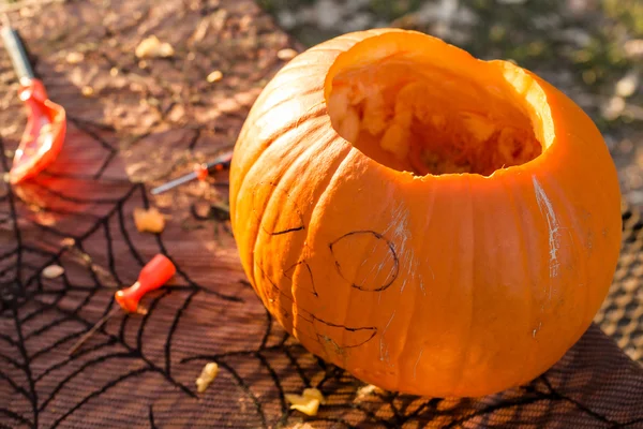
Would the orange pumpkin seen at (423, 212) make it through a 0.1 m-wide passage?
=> no
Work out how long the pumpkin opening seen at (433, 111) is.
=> 0.167 m
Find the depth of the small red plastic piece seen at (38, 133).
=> 0.841 m
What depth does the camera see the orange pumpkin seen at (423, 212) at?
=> 0.565 m
